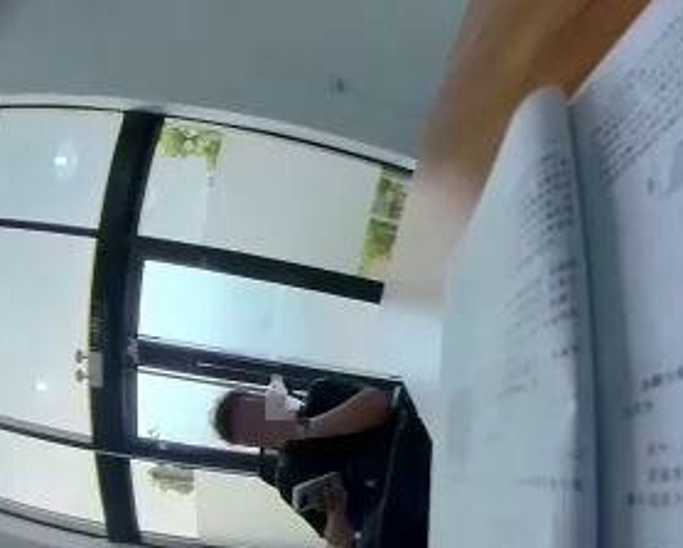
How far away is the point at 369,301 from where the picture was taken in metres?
3.005

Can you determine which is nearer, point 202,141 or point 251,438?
point 251,438

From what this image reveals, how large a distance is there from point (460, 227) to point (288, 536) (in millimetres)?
3709

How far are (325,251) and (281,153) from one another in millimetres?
826

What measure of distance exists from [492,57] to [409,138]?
8.117ft

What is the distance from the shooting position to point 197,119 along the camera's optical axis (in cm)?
296.7

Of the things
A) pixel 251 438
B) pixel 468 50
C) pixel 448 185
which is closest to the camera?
pixel 448 185

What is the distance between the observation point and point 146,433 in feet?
9.984

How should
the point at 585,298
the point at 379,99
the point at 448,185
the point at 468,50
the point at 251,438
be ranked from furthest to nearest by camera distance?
the point at 379,99 → the point at 251,438 → the point at 468,50 → the point at 448,185 → the point at 585,298

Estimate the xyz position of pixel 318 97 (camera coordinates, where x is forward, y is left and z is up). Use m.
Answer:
(2.723, 0.209, 1.228)

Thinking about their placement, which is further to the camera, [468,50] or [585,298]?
[468,50]

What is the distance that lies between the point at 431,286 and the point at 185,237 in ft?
9.774

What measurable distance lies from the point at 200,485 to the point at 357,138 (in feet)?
10.057

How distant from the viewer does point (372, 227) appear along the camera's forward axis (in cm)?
304.3

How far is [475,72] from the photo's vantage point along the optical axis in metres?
0.436

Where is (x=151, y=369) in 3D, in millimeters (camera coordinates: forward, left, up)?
(3019, 1557, -680)

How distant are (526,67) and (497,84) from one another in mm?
72

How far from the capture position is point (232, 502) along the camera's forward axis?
120.52 inches

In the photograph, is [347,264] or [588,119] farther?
[347,264]

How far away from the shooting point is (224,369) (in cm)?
300.9

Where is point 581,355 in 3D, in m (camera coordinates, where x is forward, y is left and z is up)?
(0.113, -0.085, -0.026)

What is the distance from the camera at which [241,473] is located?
294.3 cm

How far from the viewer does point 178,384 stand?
9.955ft
